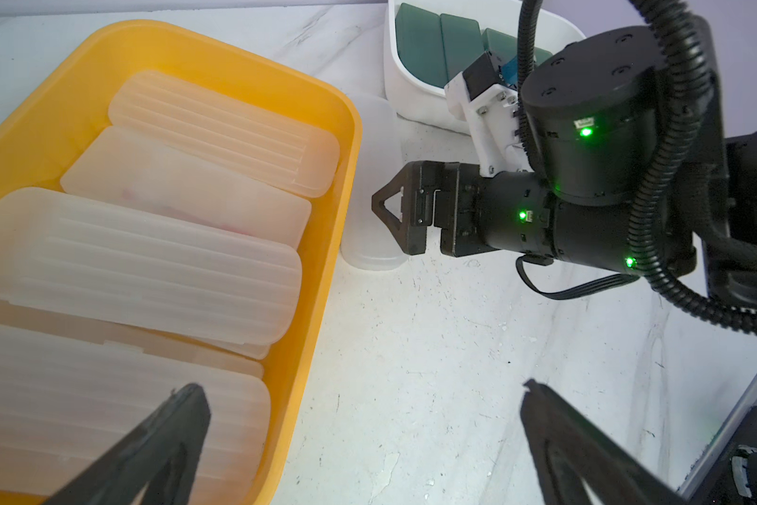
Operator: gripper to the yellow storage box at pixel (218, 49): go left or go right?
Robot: Going by the photo, left.
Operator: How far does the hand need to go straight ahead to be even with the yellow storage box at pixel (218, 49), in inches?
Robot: That'd be 11.6in.
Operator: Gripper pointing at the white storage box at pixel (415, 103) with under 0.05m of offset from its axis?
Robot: no
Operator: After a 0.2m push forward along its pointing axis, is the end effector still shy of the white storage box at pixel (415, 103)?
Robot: yes
